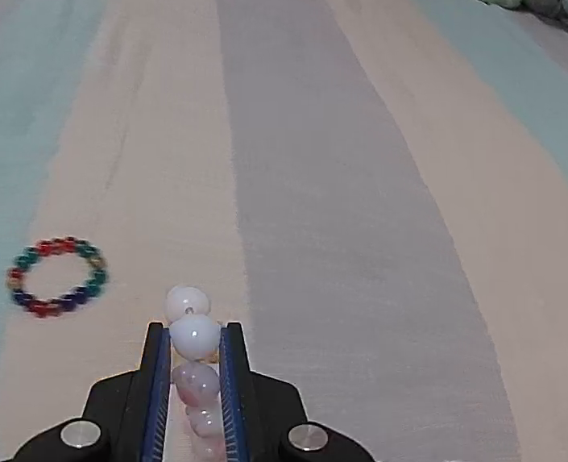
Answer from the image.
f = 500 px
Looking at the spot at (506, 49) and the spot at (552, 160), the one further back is the spot at (506, 49).
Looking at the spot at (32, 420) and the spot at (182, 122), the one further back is the spot at (182, 122).
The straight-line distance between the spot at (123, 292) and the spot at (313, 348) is 12.0 cm.
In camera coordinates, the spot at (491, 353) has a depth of 28.6 cm.
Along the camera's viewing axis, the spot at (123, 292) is 29.3 cm out.
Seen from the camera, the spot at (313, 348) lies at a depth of 28.1 cm.
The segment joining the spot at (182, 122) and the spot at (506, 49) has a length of 43.3 cm.
